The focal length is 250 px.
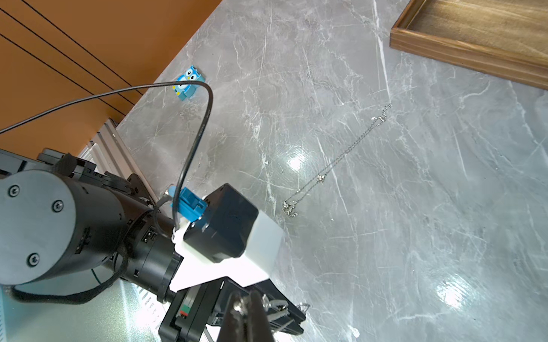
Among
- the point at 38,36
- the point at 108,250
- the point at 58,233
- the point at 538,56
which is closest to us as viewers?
the point at 58,233

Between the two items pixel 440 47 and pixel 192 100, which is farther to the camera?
pixel 192 100

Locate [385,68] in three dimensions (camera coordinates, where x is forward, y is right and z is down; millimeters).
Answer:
(427, 177, -155)

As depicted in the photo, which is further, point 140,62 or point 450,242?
point 140,62

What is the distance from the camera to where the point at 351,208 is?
37.7 centimetres

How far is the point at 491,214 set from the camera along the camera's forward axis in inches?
12.94

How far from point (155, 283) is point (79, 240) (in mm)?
80

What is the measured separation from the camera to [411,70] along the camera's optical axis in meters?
0.413

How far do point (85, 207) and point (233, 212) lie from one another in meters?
0.089

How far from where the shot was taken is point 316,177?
1.333 feet

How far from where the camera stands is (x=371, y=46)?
0.447 metres

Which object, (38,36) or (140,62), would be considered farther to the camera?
(140,62)

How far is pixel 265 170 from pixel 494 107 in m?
0.319

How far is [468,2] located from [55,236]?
1.885 feet

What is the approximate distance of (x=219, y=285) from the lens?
191mm

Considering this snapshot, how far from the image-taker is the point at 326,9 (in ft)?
1.654

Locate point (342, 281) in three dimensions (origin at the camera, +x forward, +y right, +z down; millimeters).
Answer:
(352, 87, 135)

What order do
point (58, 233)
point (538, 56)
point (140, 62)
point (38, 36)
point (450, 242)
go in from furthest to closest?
point (140, 62) → point (38, 36) → point (538, 56) → point (450, 242) → point (58, 233)

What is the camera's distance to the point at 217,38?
0.588 metres

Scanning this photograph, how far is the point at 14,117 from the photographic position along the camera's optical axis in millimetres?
489

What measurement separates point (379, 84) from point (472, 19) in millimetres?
151

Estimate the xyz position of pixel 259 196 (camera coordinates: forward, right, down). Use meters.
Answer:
(0.427, -0.027, 0.040)

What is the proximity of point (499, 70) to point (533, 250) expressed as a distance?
0.209 m
